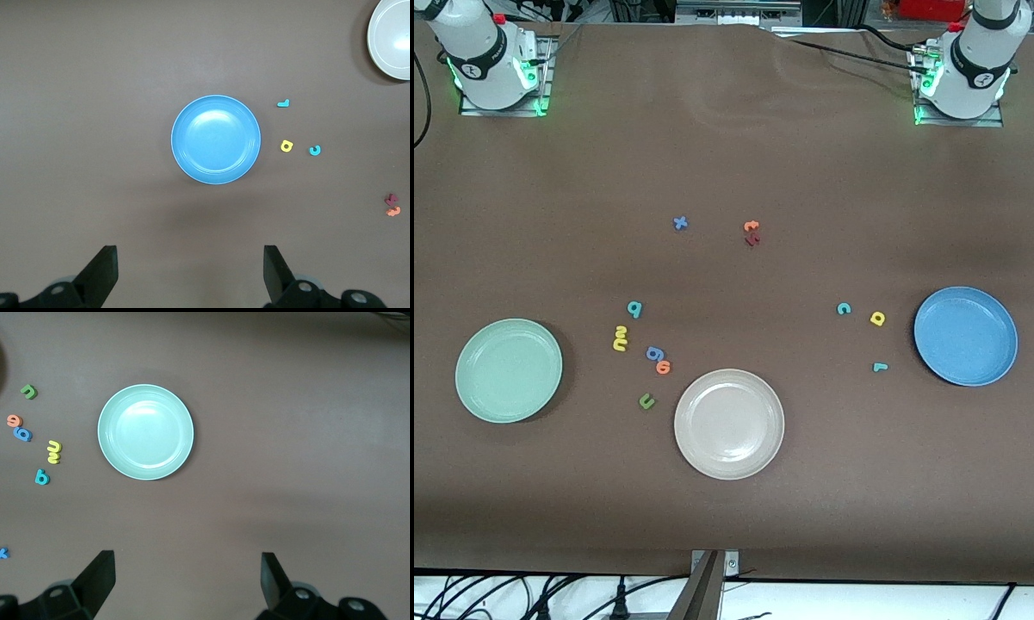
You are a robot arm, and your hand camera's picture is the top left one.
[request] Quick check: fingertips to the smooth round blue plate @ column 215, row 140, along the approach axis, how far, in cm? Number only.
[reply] 40.8
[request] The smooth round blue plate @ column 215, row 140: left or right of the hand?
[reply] right
